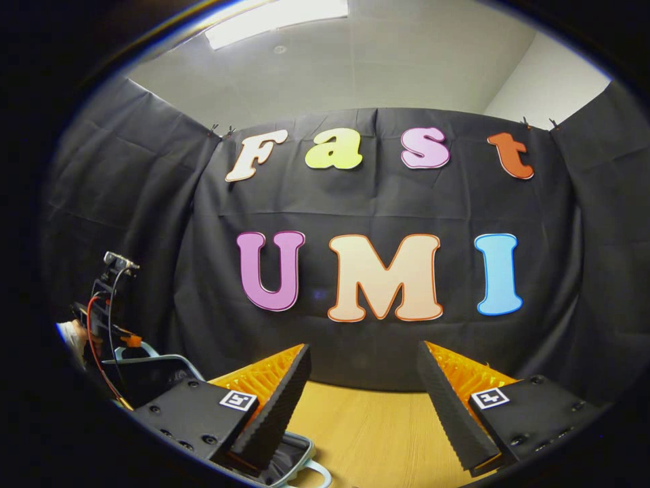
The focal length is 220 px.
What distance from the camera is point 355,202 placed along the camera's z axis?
776mm

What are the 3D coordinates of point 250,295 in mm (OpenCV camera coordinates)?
(-297, 221, 793)

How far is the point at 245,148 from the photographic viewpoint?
1020 mm

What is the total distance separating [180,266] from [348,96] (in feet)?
7.94

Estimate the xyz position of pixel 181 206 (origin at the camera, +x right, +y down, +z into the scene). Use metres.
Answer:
(-0.737, -0.212, 0.908)

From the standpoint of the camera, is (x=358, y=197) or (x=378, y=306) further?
(x=358, y=197)

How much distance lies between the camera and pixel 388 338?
0.63 metres

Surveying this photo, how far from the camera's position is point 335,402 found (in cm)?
53.7

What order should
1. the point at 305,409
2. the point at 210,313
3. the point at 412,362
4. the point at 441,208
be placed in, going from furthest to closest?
the point at 210,313, the point at 441,208, the point at 412,362, the point at 305,409

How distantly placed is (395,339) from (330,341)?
220 millimetres

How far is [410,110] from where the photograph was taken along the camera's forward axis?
81.6cm

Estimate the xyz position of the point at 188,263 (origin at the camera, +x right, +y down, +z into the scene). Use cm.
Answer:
(-66.8, 9.7, 90.2)

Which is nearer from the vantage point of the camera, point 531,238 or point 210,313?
point 531,238

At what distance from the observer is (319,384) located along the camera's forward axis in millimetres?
667

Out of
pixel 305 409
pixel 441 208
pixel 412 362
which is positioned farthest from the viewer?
pixel 441 208

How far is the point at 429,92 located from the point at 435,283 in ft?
7.57

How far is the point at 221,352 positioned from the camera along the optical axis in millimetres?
798

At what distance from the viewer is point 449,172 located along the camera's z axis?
0.70 metres

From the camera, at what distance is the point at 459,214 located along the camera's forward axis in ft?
2.16

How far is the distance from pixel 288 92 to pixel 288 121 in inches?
61.82

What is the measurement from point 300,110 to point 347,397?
304.1cm

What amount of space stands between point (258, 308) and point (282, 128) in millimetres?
989

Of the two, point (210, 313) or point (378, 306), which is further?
point (210, 313)
